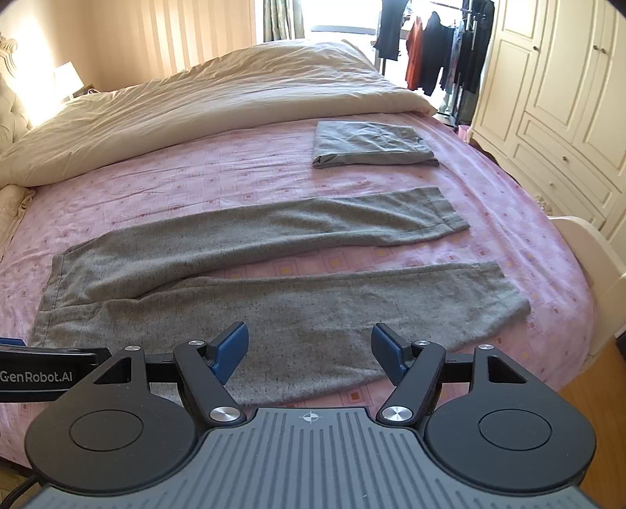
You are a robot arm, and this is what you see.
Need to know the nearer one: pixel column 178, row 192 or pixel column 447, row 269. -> pixel column 447, row 269
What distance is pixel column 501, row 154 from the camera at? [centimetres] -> 162.5 cm
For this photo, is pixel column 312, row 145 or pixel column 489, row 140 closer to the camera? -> pixel column 312, row 145
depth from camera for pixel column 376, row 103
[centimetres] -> 86.7 cm
